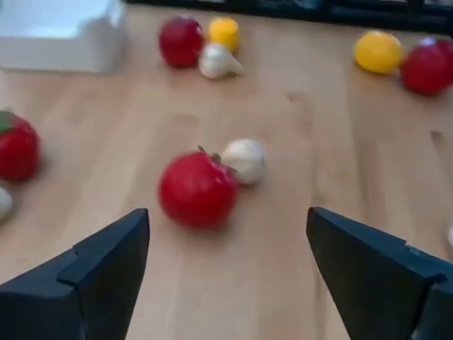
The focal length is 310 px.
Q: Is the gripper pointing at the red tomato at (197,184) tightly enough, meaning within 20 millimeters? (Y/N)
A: N.
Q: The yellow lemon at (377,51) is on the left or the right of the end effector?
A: Right.
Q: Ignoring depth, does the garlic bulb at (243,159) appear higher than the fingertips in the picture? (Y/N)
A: Y.
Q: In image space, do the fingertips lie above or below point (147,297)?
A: Above.
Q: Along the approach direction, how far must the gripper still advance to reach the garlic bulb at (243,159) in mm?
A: 183 millimeters.
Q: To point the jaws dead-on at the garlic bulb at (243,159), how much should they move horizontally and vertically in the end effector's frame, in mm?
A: 32 millimeters right; 32 millimeters down.
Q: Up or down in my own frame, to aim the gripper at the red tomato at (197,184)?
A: Down.
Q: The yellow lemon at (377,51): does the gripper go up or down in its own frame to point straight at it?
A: Up.
